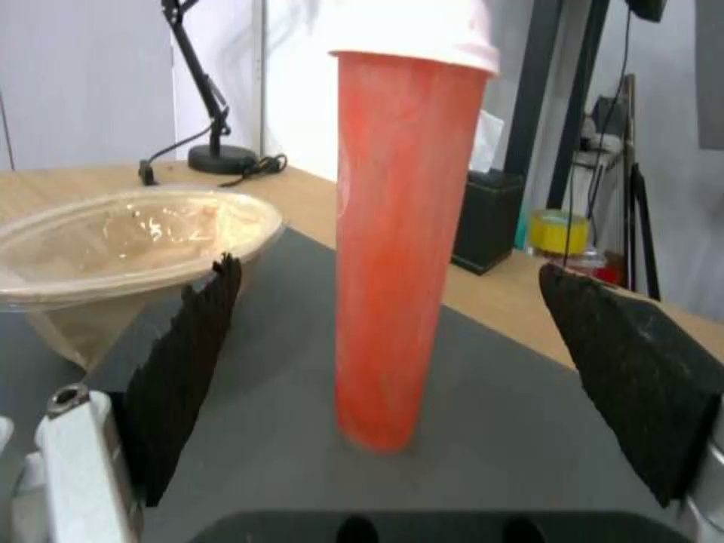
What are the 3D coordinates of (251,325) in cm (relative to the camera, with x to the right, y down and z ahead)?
(-10.4, 3.9, 34.1)

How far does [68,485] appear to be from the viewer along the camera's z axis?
56 millimetres

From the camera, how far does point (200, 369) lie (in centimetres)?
9.8

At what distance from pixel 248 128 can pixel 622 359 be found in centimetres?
99.8

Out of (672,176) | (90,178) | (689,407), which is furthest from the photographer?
(672,176)

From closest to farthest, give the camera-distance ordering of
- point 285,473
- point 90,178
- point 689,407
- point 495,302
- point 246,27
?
point 689,407 < point 285,473 < point 495,302 < point 90,178 < point 246,27

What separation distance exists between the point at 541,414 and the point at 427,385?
0.293ft

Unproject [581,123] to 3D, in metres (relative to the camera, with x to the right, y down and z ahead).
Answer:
(0.662, -0.334, 1.096)

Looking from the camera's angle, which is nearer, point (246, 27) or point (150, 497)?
point (150, 497)

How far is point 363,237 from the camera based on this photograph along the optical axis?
7.28 inches

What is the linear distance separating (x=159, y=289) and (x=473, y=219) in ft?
1.26

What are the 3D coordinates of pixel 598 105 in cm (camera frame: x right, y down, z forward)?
(125.8, -66.0, 192.9)

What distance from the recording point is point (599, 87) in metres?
2.12

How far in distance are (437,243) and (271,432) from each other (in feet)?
0.49

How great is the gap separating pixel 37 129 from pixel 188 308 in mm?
1171

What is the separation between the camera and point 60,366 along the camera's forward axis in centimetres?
27.5

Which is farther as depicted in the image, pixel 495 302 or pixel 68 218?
pixel 495 302

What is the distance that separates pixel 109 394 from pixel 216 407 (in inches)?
8.03

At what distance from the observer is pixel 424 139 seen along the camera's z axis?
0.532ft

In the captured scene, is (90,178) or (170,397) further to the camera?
(90,178)

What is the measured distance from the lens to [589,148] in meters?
1.53

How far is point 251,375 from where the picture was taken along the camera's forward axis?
289mm

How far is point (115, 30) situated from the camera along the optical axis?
99.5 centimetres
